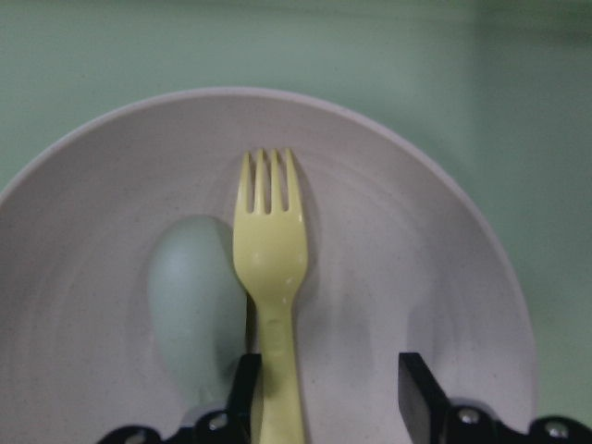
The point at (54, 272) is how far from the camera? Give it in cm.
The camera sees the point at (54, 272) at a depth of 16.2 centimetres.

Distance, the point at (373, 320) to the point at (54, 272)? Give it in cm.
The segment joining the point at (373, 320) and the point at (54, 272) has a length of 12.3 centimetres.

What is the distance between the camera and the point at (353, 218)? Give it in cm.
The estimated depth of the point at (353, 218) from the camera is 16.6 centimetres.

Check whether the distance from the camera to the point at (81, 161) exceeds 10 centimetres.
Yes.

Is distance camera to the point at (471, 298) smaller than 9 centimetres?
No.

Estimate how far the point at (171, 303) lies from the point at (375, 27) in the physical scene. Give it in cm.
The distance from the point at (375, 27) to the point at (171, 303) is 12.8 centimetres.

